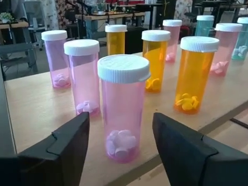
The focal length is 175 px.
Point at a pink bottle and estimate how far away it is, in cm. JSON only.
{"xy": [122, 107], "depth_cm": 9.6}
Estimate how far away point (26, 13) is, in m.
3.57
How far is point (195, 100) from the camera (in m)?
0.15
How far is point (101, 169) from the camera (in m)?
0.10
